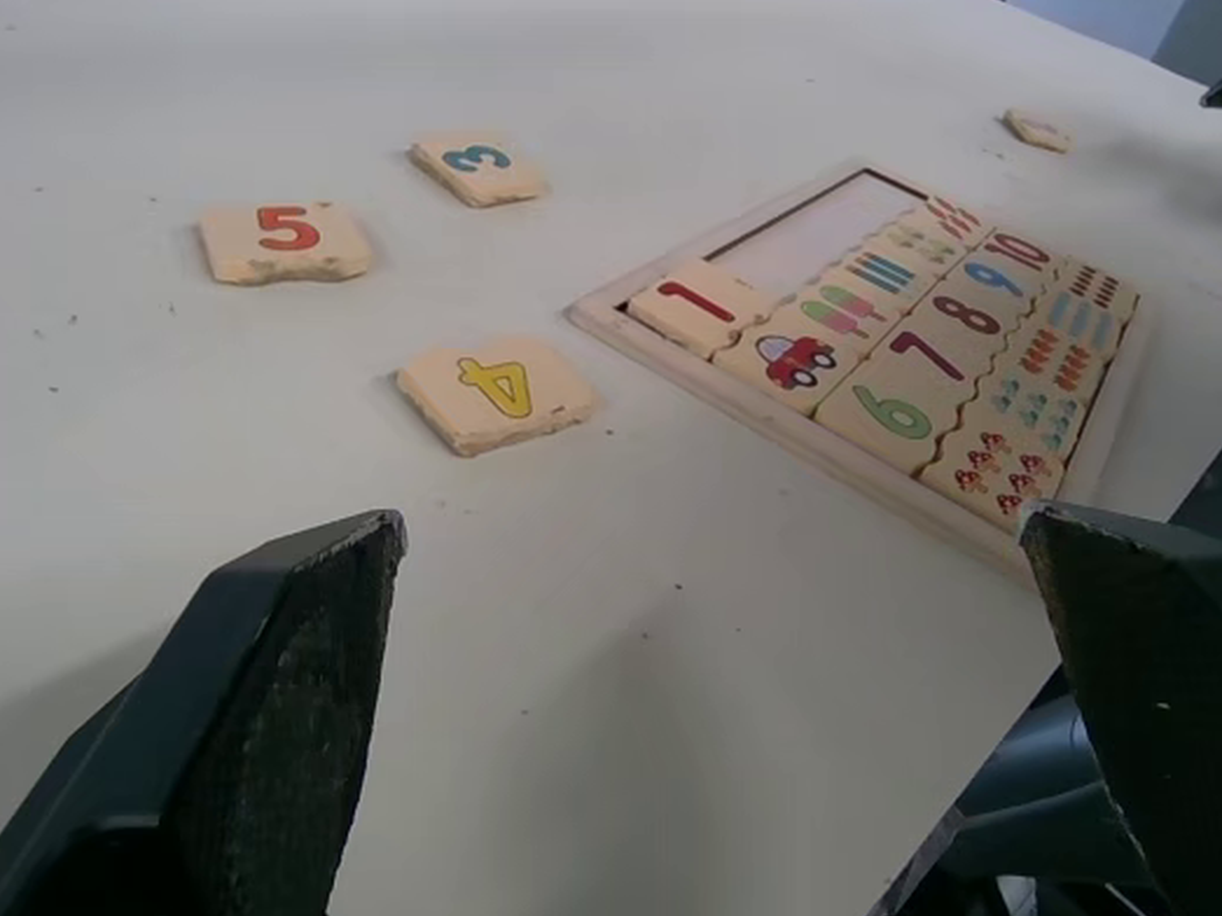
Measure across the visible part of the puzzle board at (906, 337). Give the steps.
Actual span ≈ 12.9 cm
Endpoints: (714, 231), (1109, 450)
Span in pixels = √((1109 − 714)² + (450 − 231)²) = 452 px
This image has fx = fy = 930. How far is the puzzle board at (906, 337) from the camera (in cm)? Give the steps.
Distance = focal length × actual span ÷ span in pixels = 930 × 12.9 ÷ 452 = 26.5 cm
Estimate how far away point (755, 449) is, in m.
0.208
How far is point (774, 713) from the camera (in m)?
0.153
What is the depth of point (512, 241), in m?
0.256
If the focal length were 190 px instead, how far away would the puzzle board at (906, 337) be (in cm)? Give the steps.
Distance = focal length × actual span ÷ span in pixels = 190 × 12.9 ÷ 452 = 5.4 cm
